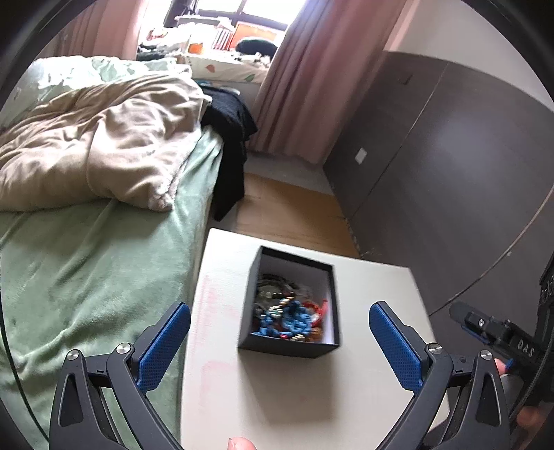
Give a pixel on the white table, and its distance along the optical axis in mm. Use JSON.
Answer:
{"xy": [262, 391], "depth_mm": 192}

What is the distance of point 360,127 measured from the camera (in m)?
1.22

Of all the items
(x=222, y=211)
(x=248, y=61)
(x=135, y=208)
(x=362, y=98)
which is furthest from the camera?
(x=362, y=98)

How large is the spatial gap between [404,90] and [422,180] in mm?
592

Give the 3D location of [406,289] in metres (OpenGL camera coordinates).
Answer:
(0.272, -0.105, -0.386)

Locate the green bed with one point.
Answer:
[87,263]

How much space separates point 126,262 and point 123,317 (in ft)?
0.26

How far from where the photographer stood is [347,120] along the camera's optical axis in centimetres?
135.0

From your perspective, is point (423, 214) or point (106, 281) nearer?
point (106, 281)

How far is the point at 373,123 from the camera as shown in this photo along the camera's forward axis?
3.608 feet

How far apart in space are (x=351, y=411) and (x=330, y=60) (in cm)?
160.9

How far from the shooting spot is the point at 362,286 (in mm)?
355

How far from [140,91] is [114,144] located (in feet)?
0.86

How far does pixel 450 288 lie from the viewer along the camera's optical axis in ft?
1.82

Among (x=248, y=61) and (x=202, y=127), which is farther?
(x=248, y=61)

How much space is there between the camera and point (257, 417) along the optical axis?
0.552ft

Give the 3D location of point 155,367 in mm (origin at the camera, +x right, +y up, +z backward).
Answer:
(-51, -52, -65)

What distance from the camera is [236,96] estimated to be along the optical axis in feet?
2.92

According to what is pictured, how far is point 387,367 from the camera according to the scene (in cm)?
25.6
